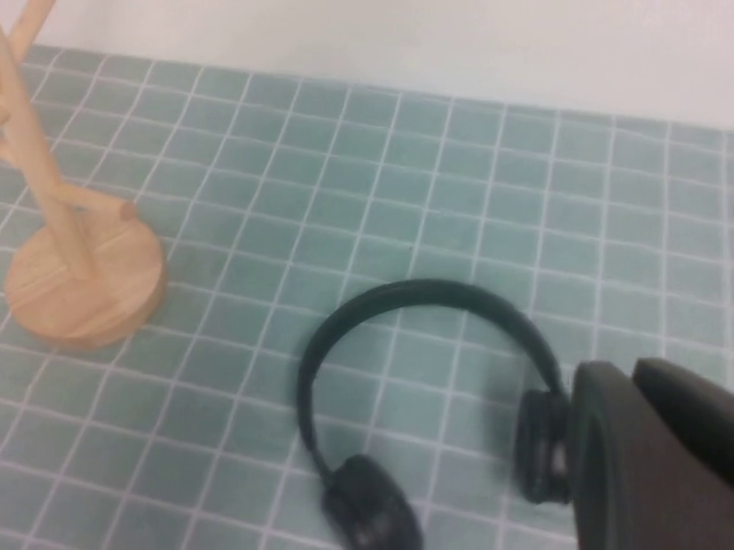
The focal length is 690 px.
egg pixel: Not in frame.
depth reading for the stand: 20.7 inches.
